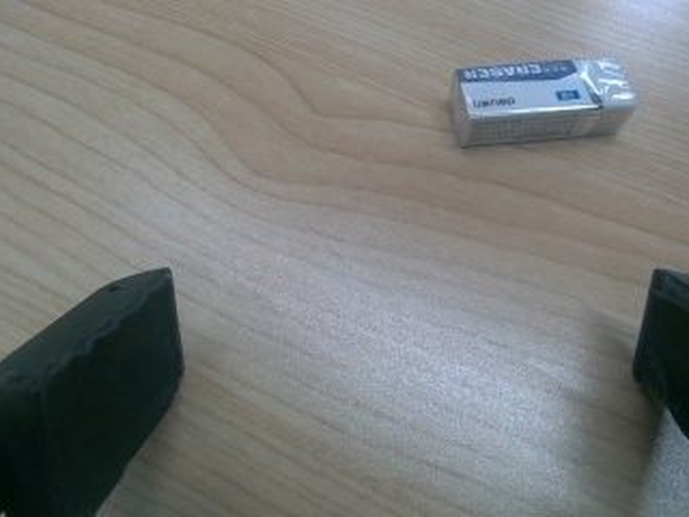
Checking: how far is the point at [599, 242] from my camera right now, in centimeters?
10.7 cm.
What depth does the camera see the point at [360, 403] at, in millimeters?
93 mm.
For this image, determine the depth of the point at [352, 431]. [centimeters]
9.1 cm.
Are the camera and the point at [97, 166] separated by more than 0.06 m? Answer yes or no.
Yes.
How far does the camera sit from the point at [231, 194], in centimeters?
11.7 cm.
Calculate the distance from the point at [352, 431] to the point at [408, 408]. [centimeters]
1.2 cm.
